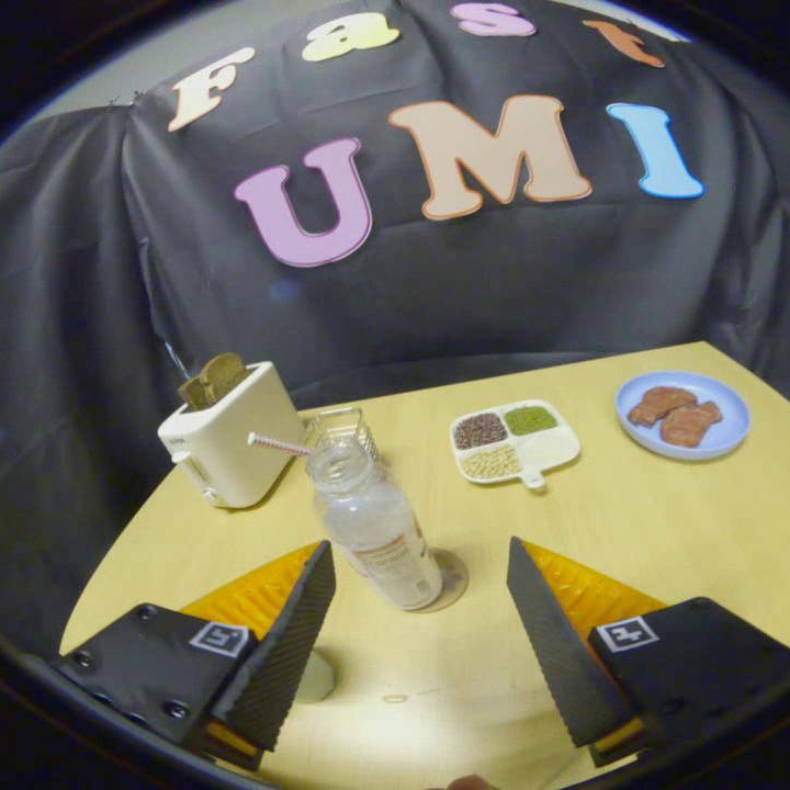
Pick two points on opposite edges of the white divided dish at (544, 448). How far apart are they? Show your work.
True size ≈ 16.0 cm
Edge pixels: (456, 461), (574, 434)
Size in pixels = √((574 - 456)² + (461 - 434)²) = 121 px
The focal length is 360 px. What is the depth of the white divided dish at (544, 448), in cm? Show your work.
Distance from the camera = focal length · true size / size in pixels = 360 · 16.0 / 121 = 47.6 cm
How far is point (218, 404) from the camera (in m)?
0.427
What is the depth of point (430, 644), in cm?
24.5
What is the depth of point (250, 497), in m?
0.460
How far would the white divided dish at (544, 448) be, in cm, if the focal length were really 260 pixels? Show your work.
Distance from the camera = focal length · true size / size in pixels = 260 · 16.0 / 121 = 34.4 cm
